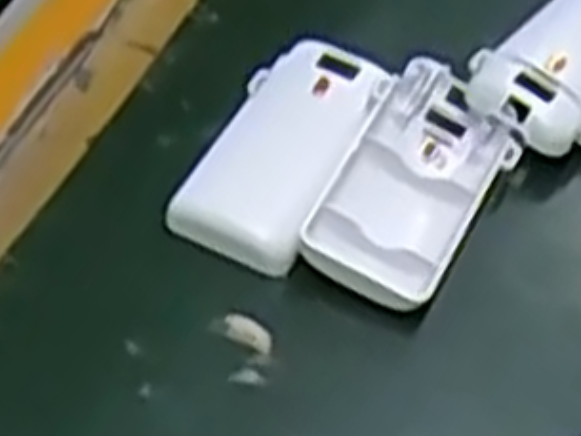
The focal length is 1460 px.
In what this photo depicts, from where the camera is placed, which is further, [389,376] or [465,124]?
[465,124]

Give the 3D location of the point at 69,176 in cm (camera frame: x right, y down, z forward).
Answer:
(-7.3, -1.4, 48.1)

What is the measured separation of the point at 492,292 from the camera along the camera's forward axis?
456 millimetres

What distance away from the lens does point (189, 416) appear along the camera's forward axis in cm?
42.5

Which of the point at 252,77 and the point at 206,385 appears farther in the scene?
the point at 252,77

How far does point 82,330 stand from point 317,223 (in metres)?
0.080

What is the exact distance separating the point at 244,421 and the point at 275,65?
0.466 ft

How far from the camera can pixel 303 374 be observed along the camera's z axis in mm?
437

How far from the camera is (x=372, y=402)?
0.432 metres

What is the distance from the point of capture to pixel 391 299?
44.9 cm

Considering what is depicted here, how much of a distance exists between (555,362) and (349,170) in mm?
90

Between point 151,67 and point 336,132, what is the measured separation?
78 millimetres

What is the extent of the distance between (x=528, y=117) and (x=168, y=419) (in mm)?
163

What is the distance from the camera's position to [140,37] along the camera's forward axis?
0.523 m

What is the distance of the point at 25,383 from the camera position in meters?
0.426

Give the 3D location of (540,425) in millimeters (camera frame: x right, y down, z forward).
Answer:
(74, 61, 430)

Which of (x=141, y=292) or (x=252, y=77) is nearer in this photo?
(x=141, y=292)

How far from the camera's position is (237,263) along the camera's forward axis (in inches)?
18.09

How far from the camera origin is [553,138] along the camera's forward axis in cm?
49.0

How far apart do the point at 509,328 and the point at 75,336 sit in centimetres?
13.3

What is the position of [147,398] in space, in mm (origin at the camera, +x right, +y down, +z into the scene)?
(-42, 53, 427)
